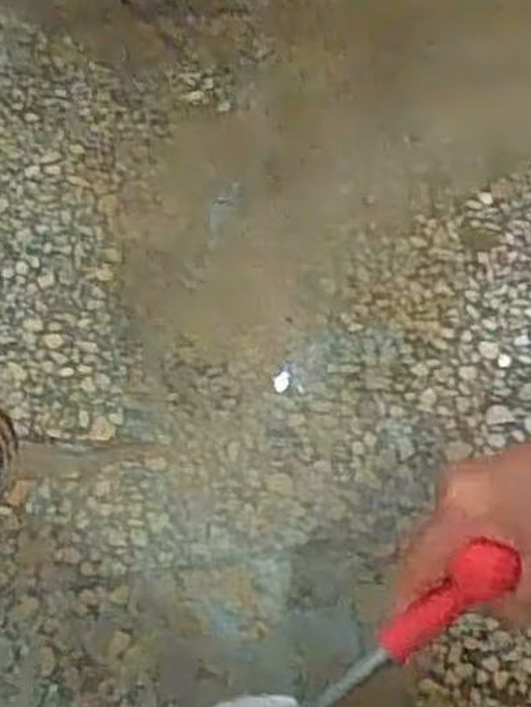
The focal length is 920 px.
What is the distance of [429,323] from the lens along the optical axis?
69.4 centimetres

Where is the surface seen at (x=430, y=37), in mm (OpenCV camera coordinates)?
(150, -292, 889)

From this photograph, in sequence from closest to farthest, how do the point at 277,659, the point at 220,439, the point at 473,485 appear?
the point at 473,485, the point at 277,659, the point at 220,439

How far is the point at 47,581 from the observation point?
0.559m

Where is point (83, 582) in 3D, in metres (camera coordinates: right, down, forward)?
(-0.113, 0.143, 0.561)

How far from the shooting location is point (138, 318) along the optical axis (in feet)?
2.228

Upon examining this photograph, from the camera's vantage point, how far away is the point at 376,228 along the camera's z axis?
0.741 metres

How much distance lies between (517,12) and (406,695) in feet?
2.324

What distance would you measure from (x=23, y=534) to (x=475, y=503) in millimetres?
299

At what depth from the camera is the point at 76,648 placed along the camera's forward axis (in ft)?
1.766

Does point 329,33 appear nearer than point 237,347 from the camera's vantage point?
No

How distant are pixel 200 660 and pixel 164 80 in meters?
0.513

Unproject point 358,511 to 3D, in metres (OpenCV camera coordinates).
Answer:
(0.059, 0.103, 0.602)

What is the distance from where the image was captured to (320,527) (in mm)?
595

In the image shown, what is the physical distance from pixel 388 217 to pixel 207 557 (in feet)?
1.054

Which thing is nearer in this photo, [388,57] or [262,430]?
[262,430]

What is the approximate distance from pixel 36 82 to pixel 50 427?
363mm

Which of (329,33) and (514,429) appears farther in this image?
(329,33)

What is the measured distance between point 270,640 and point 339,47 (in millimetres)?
548

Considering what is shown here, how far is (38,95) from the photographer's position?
0.811 metres

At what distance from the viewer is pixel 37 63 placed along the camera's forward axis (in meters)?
0.843

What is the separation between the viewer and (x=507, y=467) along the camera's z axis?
0.415 metres

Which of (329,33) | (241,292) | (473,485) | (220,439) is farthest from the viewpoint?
(329,33)
